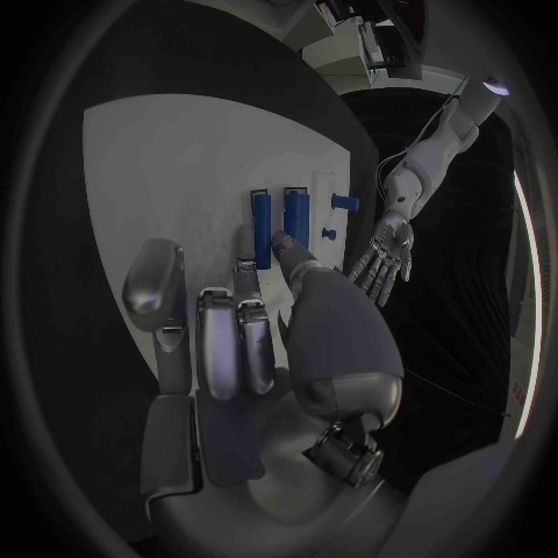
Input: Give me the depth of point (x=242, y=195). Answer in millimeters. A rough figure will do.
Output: about 140 mm
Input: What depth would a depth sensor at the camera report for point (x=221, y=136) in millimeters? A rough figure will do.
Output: about 110 mm
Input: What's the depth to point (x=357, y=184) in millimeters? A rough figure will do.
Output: about 355 mm
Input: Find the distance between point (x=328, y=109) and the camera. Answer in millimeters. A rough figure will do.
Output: about 206 mm
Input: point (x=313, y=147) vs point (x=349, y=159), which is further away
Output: point (x=349, y=159)
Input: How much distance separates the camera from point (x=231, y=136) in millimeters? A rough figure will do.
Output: about 116 mm
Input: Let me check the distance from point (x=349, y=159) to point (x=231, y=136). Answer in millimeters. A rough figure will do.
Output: about 292 mm
